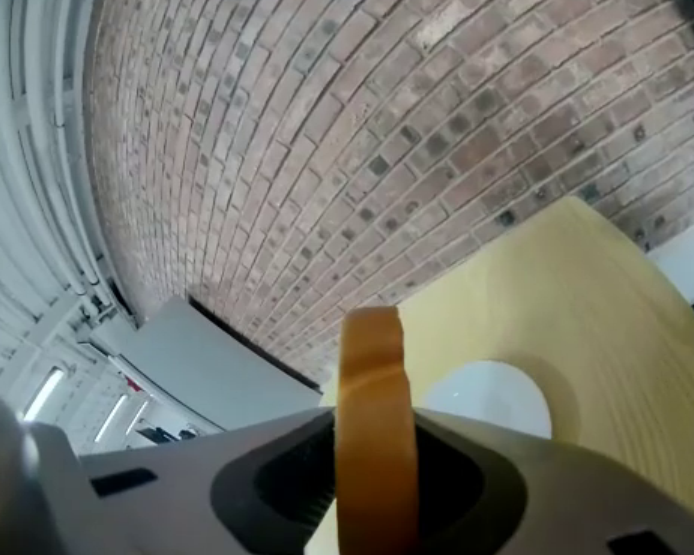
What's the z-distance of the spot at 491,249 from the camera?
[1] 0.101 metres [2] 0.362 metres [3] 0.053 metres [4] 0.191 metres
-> [2]
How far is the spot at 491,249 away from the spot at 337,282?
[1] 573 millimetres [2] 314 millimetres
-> [1]
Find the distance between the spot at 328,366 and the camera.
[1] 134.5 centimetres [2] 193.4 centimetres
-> [1]
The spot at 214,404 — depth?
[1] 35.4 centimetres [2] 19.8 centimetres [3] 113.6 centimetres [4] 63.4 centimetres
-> [3]
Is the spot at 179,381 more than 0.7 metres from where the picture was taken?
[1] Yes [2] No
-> [1]
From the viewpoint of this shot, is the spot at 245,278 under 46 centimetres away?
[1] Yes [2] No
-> [2]
